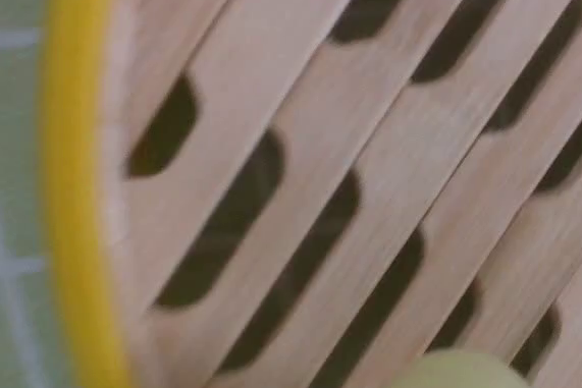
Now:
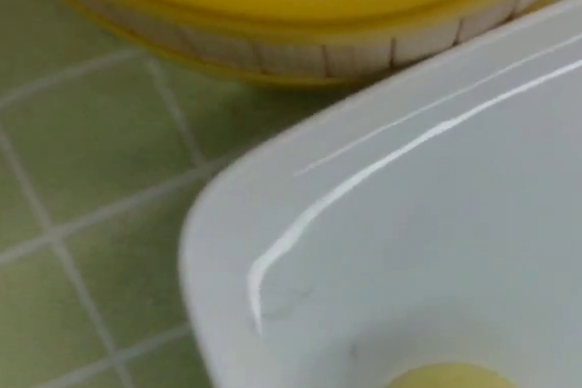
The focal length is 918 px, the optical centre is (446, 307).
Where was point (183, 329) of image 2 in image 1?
out of view
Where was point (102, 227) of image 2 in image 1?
out of view
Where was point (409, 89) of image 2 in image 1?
out of view
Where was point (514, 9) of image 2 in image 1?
out of view
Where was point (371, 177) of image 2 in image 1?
out of view
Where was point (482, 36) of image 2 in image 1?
out of view
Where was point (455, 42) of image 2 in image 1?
out of view
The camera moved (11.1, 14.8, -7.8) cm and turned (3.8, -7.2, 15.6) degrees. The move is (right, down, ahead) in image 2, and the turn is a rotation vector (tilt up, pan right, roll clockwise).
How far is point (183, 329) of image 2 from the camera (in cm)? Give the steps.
Match in image 1: out of view, so can't triangulate
Depth by eye ≈ 26.4 cm
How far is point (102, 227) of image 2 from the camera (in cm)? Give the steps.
Match in image 1: out of view, so can't triangulate
Depth by eye ≈ 26.0 cm
